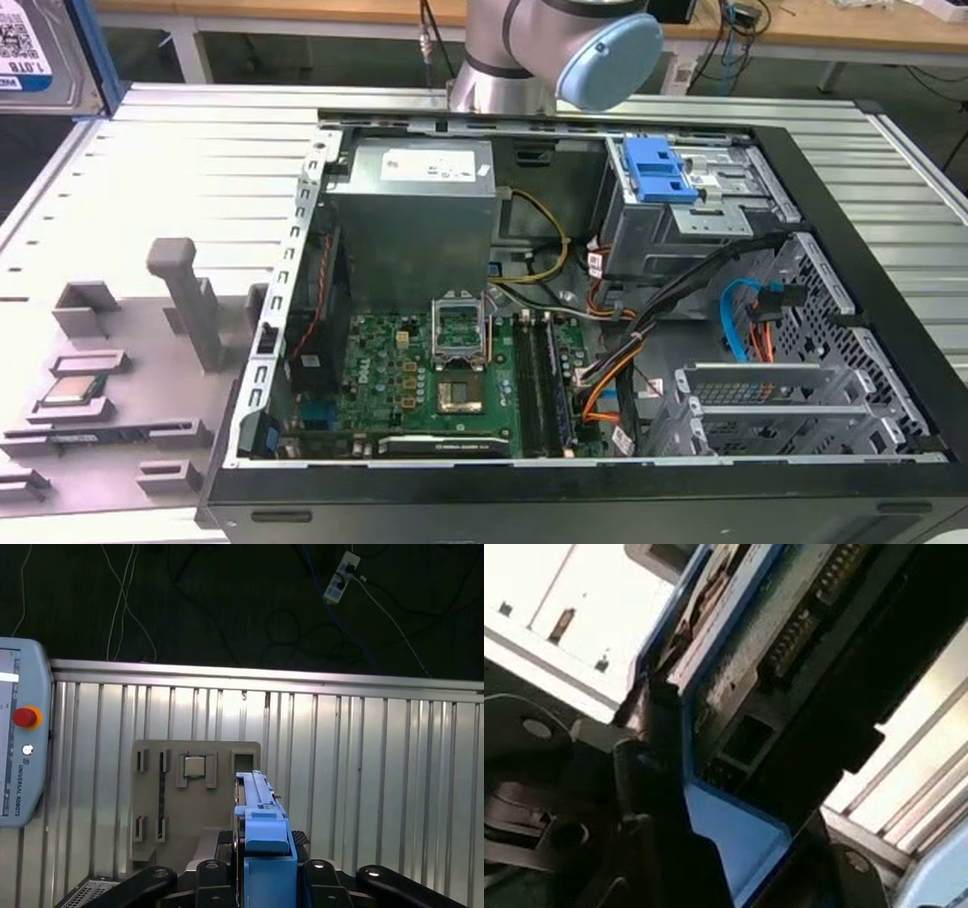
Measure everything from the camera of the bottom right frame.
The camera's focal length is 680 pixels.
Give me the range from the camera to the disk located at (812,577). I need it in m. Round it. 0.12 meters
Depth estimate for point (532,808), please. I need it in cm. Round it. 10 centimeters
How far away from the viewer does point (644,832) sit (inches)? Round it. 4 inches
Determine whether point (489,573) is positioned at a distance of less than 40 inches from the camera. yes
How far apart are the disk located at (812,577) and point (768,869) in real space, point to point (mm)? 53 millimeters
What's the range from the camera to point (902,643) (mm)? 116 millimeters
